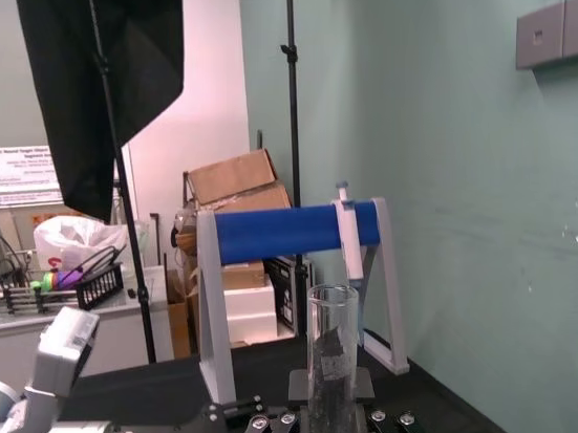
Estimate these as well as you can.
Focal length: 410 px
lens-to-test tube at (334, 366) distance: 0.5 ft
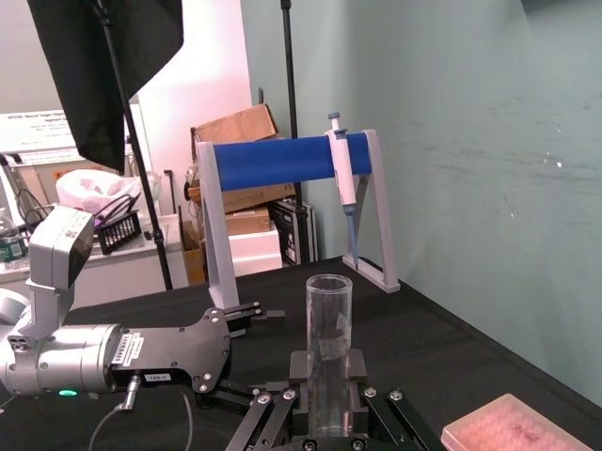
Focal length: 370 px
lens-to-pixel (349, 109) distance: 4.3 ft
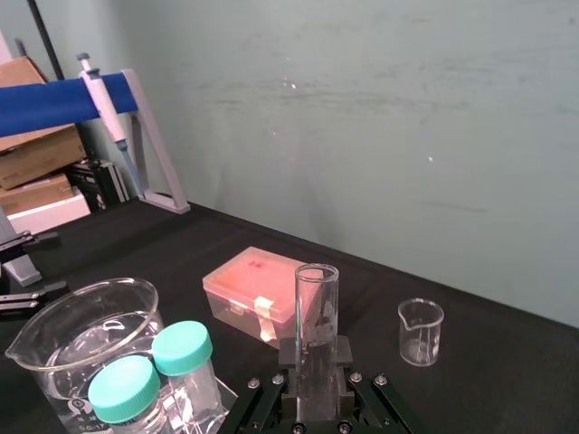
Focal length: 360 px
lens-to-pixel (133, 209) distance: 2.5 ft
